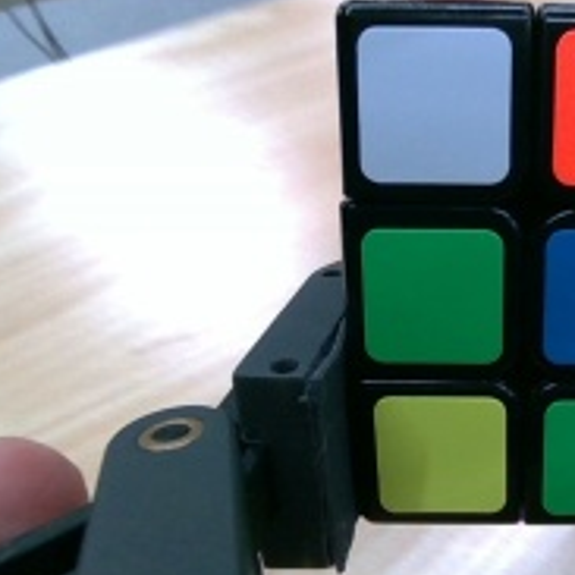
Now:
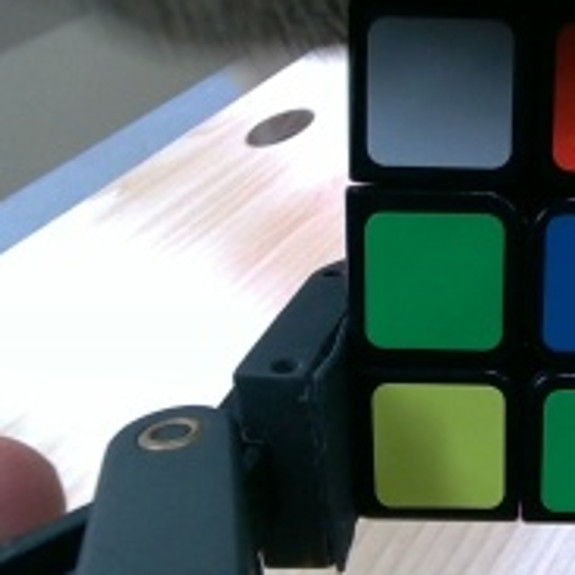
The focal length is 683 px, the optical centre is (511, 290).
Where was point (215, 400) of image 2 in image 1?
hidden
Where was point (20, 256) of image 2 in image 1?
[162, 45]
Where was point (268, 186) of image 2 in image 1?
hidden
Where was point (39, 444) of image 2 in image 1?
[175, 235]
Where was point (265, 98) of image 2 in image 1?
out of view
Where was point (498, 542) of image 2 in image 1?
out of view
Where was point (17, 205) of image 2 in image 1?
out of view
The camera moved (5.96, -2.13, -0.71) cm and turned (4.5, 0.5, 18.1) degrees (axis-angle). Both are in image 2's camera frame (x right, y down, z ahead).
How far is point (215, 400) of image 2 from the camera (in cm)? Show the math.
Same point in image 1: hidden, so can't triangulate
Depth ≈ 26.9 cm
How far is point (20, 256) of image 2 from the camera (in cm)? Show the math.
Same point in image 1: (162, 45)
Lens distortion: too large to triangulate
Depth ≈ 40.8 cm
